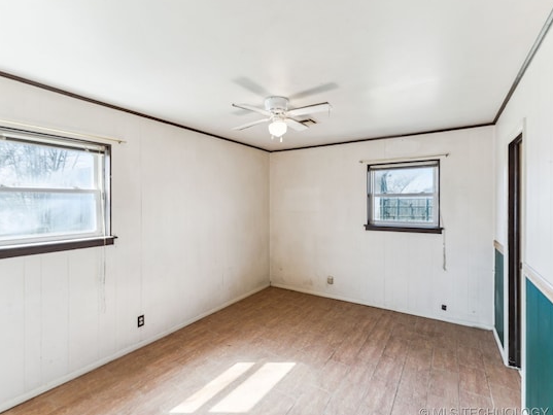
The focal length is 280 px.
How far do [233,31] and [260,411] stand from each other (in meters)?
2.54

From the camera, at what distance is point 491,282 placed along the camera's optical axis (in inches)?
132

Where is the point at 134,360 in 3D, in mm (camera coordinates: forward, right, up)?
(2761, -1374, -1481)

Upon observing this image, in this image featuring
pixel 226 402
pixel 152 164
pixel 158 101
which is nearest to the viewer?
pixel 226 402

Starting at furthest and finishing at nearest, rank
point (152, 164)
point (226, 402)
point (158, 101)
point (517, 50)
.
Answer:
1. point (152, 164)
2. point (158, 101)
3. point (226, 402)
4. point (517, 50)

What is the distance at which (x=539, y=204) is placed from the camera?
1699 mm

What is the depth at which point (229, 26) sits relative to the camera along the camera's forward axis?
153cm

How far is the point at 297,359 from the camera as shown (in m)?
2.78

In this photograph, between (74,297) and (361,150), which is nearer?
(74,297)

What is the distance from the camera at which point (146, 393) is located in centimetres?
229

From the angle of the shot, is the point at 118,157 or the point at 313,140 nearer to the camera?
the point at 118,157

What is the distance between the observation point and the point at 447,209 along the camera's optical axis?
11.9 feet

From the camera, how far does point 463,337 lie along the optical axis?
318 cm

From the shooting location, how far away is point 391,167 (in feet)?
13.2

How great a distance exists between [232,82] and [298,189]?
2.78 metres

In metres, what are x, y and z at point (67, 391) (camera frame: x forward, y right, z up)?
(2.31, -1.69, -1.49)

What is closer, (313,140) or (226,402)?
(226,402)

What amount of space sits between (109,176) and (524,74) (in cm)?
353

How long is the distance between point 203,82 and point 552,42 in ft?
7.15

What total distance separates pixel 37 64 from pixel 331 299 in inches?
169

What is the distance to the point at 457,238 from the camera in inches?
141

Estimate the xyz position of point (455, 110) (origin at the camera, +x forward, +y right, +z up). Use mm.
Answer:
(2922, 1856, 1004)

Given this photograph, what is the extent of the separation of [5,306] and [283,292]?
347 centimetres
